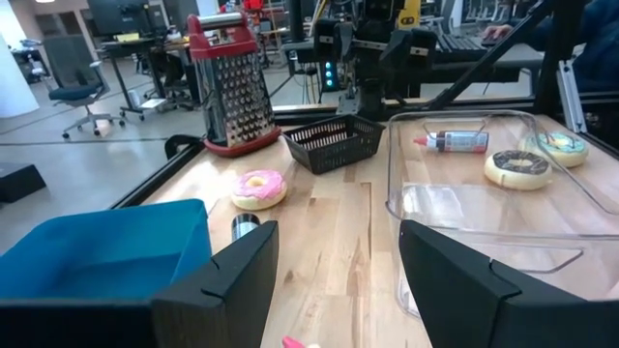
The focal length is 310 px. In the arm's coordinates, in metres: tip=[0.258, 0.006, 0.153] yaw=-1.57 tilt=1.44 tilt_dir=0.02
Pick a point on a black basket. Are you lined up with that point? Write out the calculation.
Black basket: at (351, 145)
Spot straight below the gripper: below the image
Gap right in the image: about 0.038 m
Gap up in the image: about 0.399 m
Image right, in the arm's axes = (cos(yaw), sin(yaw)) = (cos(-1.57), sin(-1.57)) = (0.001, -1.000)
Image up, in the arm's axes = (-sin(yaw), cos(yaw)) = (1.000, 0.001)
Move = gap right * image right + gap up * image up = 0.038 * (0.001, -1.000) + 0.399 * (1.000, 0.001) = (0.399, -0.038) m
New position = tip + move = (0.258, 0.006) + (0.399, -0.038) = (0.657, -0.032) m
Length of the move = sqrt(0.399^2 + (-0.038)^2) = 0.401 m
Lined up (within 0.02 m)? 0.401 >= 0.02, so no
